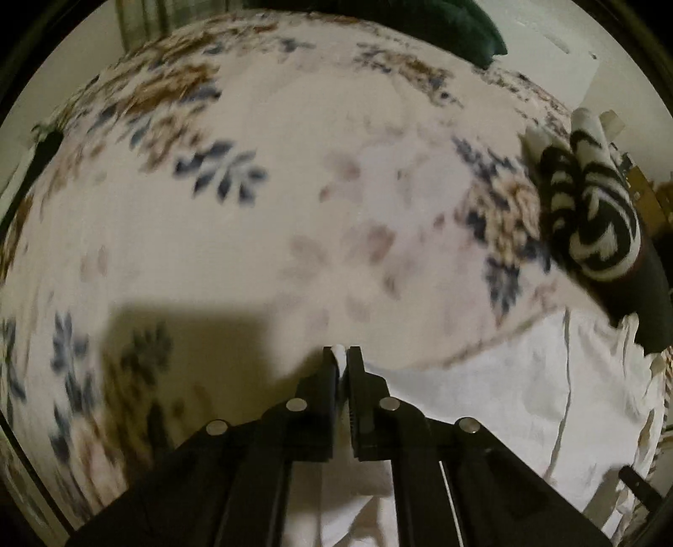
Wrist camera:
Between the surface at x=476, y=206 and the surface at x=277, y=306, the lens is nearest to the surface at x=277, y=306.
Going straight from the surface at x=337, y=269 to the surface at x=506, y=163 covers 234 millimetres.
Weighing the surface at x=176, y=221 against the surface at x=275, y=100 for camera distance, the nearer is the surface at x=176, y=221.
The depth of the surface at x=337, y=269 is 138 millimetres.
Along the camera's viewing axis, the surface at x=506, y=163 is 213 millimetres out.
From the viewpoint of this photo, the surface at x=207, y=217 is 141 millimetres away.
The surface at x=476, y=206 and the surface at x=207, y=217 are 192 millimetres apart.
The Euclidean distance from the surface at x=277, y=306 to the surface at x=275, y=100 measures 222 millimetres.
